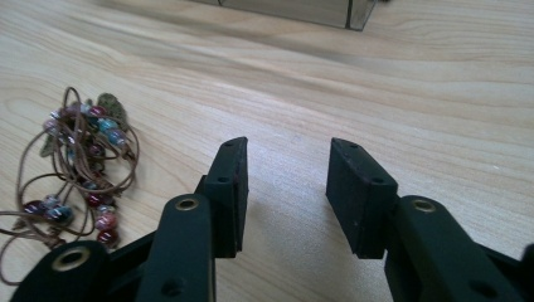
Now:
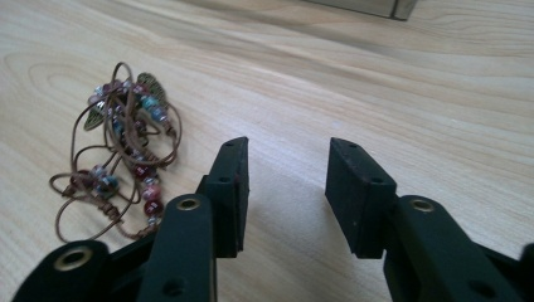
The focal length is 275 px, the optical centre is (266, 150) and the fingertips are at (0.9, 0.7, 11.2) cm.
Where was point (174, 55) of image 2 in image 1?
[136, 74]
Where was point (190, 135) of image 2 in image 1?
[150, 157]
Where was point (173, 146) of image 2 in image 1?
[130, 170]
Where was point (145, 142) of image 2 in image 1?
[101, 167]
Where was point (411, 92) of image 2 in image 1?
[374, 102]
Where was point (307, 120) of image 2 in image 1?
[269, 135]
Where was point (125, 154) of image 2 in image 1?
[77, 182]
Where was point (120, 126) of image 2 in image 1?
[74, 152]
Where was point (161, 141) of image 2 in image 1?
[120, 165]
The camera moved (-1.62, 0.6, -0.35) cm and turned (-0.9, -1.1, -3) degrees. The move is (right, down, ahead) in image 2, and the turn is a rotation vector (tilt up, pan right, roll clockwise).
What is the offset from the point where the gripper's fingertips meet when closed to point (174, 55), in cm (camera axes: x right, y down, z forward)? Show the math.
Match in image 1: (136, 74)
Lens distortion: small
Without the rotation = (136, 74) rotated by (0.9, 1.1, 3) degrees = (146, 63)
Parallax in x = 146 - 174 = -28 px
Pixels from centre = 146 - 266 = -120 px
Depth = (focal length * move right - pixels from centre * move ahead) / parallax = (275 * (-1.62) - (-120) * (-0.35)) / (-28) = (-445.5 - 42) / (-28) = -487.5 / (-28) = 17.4 cm
Right of the camera = (x - centre x) * depth / focal length = (174 - 266) * 17.4 / 275 = -5.8 cm
Down from the camera = (y - centre y) * depth / focal length = (55 - 150) * 17.4 / 275 = -6.0 cm
From the fingertips = (right, down, depth) - fingertips = (-5.8, -6.0, 17.4) - (0.9, 0.7, 11.2) = (-6.7, -6.7, 6.2) cm
Between the fingers? no
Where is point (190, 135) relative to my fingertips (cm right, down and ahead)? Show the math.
Match in image 1: (150, 157)
Lens distortion: small
Without the rotation = (150, 157) rotated by (0.9, 1.1, 3) degrees = (156, 147)
Parallax in x = 156 - 190 = -34 px
Pixels from centre = 156 - 266 = -110 px
Depth = (focal length * move right - pixels from centre * move ahead) / parallax = (275 * (-1.62) - (-110) * (-0.35)) / (-34) = (-445.5 - 38.5) / (-34) = -484 / (-34) = 14.2 cm
Right of the camera = (x - centre x) * depth / focal length = (190 - 266) * 14.2 / 275 = -3.9 cm
Down from the camera = (y - centre y) * depth / focal length = (135 - 150) * 14.2 / 275 = -0.8 cm
From the fingertips = (right, down, depth) - fingertips = (-3.9, -0.8, 14.2) - (0.9, 0.7, 11.2) = (-4.8, -1.5, 3.0) cm
Between the fingers? no
